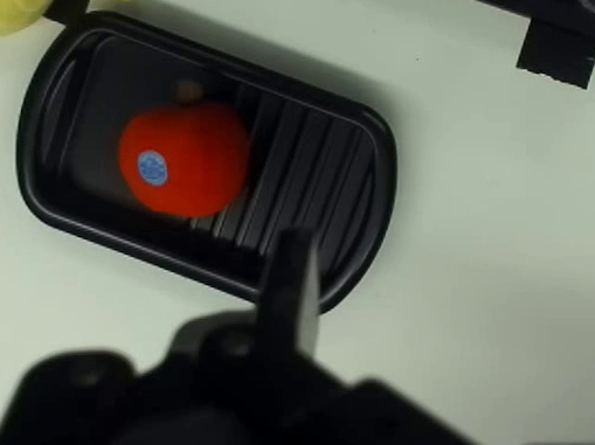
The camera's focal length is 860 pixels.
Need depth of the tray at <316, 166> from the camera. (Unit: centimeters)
58.3 cm.
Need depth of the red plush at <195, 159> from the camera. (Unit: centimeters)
52.3 cm.
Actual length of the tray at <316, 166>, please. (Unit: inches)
10.2 in.
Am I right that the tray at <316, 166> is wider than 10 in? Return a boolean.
False
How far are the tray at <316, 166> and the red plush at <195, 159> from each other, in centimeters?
9.2 cm.
